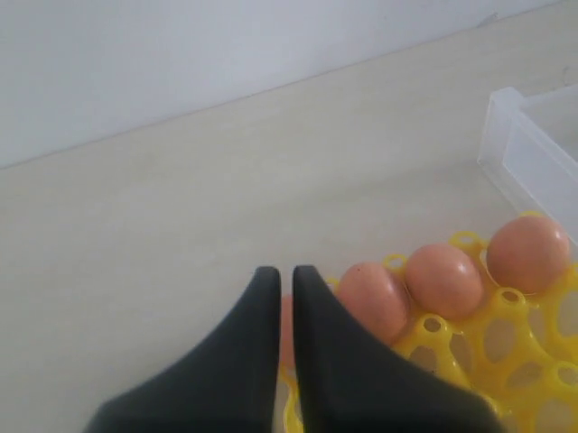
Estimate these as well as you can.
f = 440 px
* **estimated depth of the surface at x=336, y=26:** 50cm.
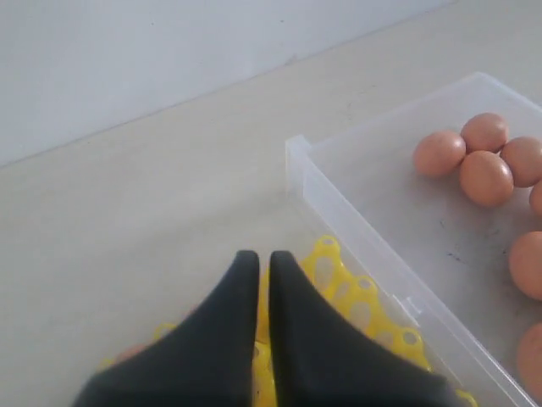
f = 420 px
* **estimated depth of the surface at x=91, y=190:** 47cm.
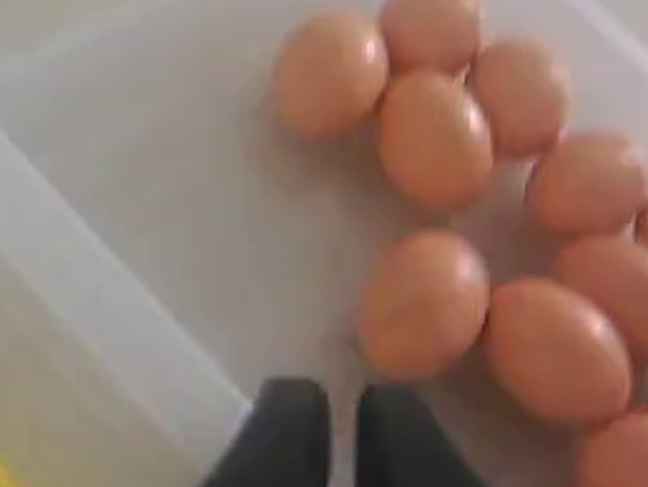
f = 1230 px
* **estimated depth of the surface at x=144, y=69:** 48cm.
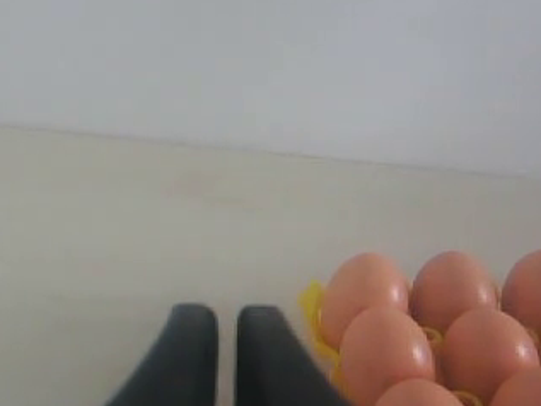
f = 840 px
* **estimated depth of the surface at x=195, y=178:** 66cm.
